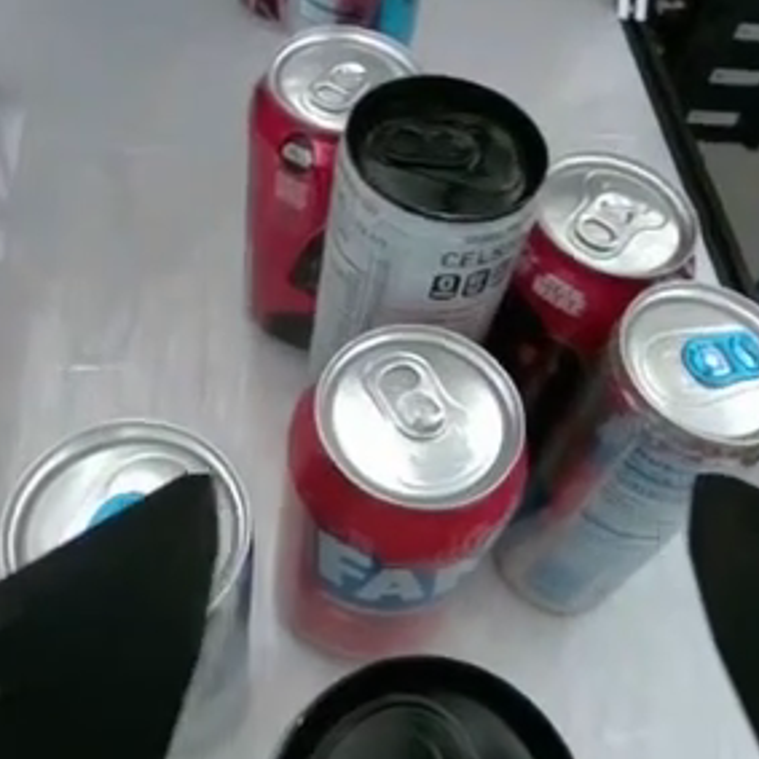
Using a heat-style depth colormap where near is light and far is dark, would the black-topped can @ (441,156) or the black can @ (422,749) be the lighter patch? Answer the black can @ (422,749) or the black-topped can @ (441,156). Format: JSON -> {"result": "the black can"}
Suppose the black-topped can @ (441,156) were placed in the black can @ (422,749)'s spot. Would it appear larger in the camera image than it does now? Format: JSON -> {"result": "yes"}
